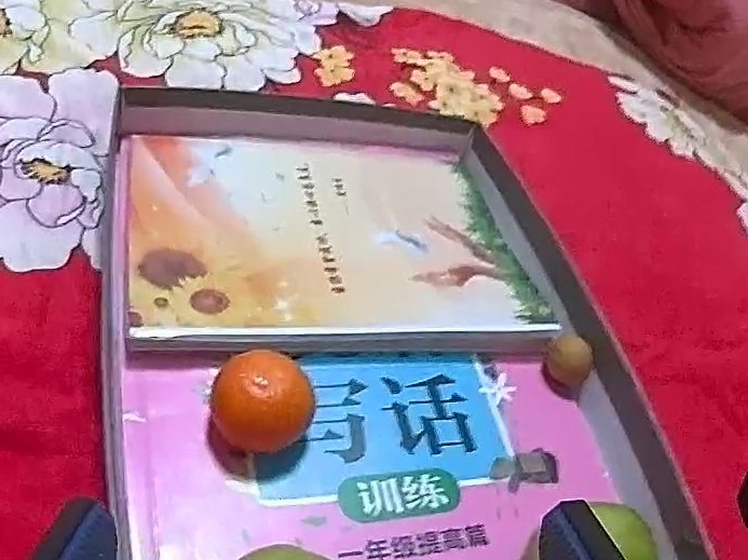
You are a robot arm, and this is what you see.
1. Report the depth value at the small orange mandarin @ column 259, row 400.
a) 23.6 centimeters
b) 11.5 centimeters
a
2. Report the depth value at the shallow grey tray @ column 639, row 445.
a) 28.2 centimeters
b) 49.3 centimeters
a
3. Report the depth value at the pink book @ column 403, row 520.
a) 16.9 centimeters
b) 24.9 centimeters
b
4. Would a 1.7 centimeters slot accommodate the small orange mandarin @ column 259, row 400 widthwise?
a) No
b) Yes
a
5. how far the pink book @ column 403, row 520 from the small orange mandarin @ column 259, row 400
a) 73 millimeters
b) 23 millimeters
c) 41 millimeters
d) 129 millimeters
a
